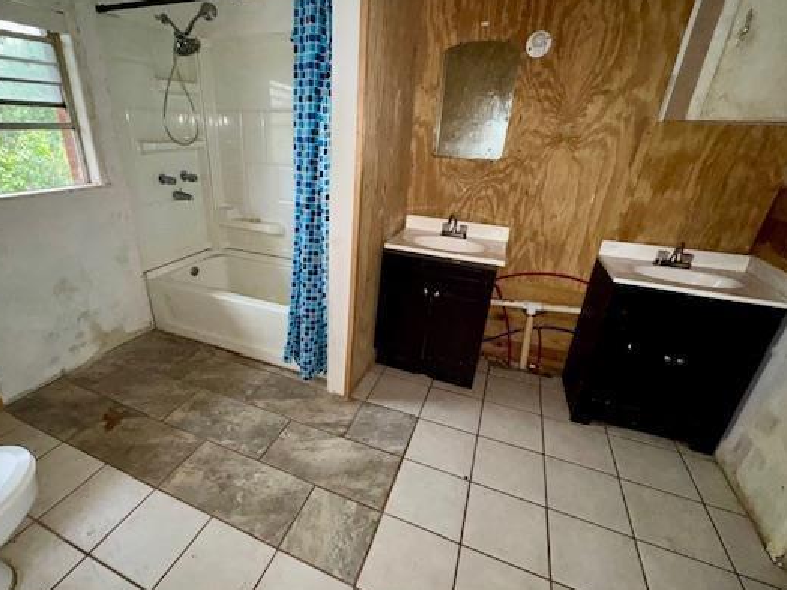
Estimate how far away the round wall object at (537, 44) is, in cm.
193.5
